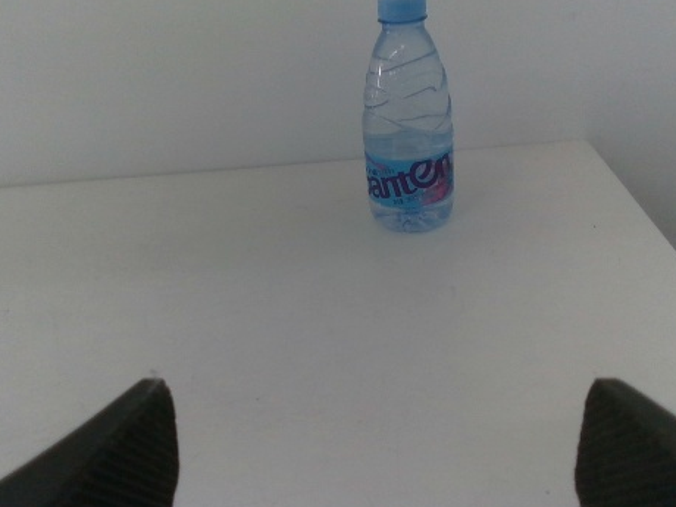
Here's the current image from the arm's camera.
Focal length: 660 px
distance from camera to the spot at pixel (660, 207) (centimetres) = 65.9
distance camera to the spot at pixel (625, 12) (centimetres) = 55.9
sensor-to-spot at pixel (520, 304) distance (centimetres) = 40.9
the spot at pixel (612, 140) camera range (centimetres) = 62.2
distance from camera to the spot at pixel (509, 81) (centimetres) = 59.2
